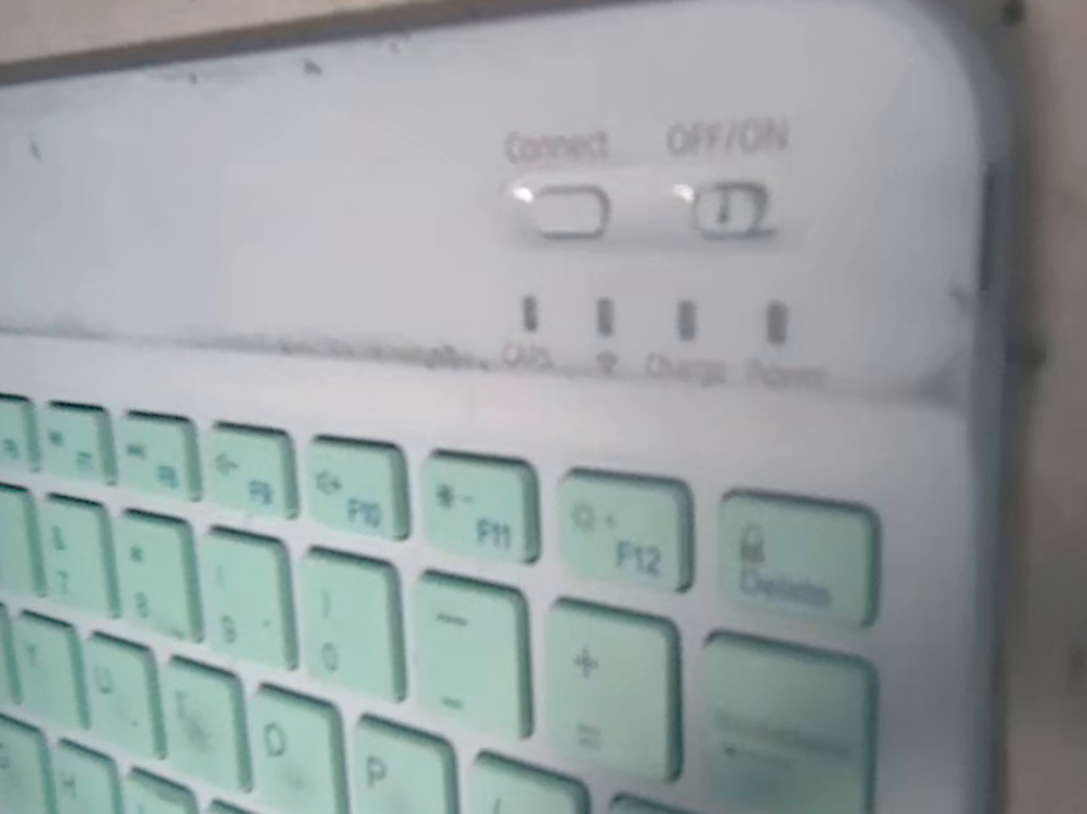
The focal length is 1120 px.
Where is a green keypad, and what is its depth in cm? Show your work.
Position in the image: (608, 647)
Edges: (611, 610), (611, 768)
Size in the image = 768 − 610 = 158 px
Actual size ≈ 1.4 cm
Depth = focal length × actual size / size in the image = 1120 × 1.4 / 158 = 9.9 cm
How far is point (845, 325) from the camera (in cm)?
8.4
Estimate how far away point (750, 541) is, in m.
0.091
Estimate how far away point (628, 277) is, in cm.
9.3
